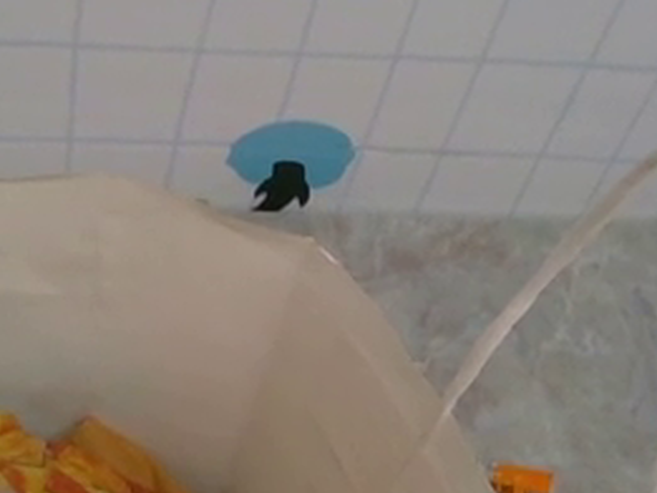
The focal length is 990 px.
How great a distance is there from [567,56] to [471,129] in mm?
78

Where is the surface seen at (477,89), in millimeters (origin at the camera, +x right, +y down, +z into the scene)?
(98, -106, 699)

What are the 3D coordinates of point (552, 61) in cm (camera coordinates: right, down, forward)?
(14.8, -12.4, 70.1)

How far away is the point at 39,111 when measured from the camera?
0.62 metres

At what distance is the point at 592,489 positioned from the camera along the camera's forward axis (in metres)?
0.57

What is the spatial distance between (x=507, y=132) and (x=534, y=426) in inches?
9.01

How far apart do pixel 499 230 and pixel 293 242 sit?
0.50 m

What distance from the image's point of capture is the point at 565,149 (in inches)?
29.85

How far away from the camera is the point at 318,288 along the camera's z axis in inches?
10.44

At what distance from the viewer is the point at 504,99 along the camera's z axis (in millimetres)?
712

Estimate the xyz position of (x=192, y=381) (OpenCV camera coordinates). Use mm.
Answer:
(-43, 42, 304)

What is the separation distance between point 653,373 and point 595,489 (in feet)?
0.39

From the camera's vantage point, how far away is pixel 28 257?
0.27 metres

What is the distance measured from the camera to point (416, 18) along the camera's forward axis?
25.55 inches

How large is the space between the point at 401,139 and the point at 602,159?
0.541 ft

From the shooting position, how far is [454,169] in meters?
0.74

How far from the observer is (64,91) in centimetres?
61.7
